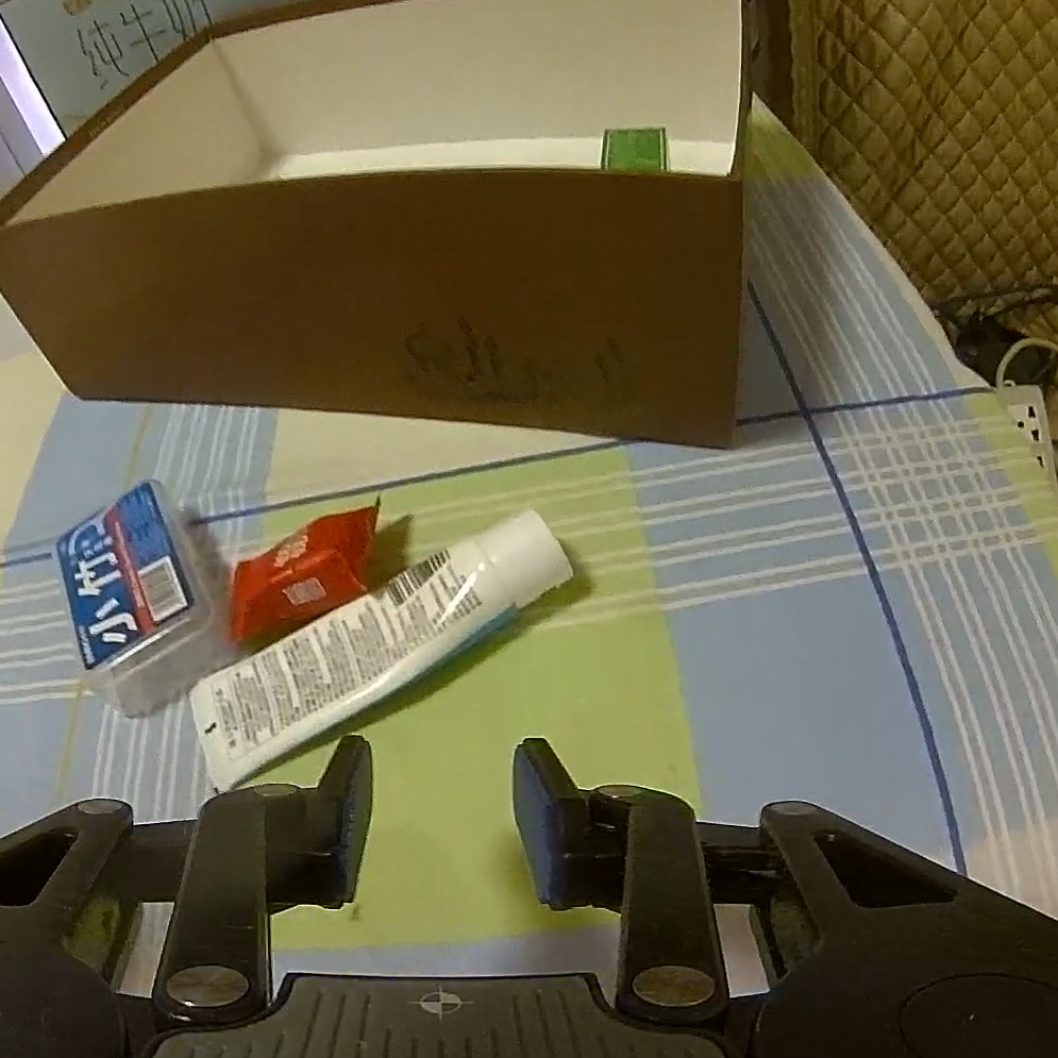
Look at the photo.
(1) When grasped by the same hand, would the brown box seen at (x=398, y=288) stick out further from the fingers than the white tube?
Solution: yes
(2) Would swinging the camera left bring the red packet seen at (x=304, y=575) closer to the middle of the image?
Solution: yes
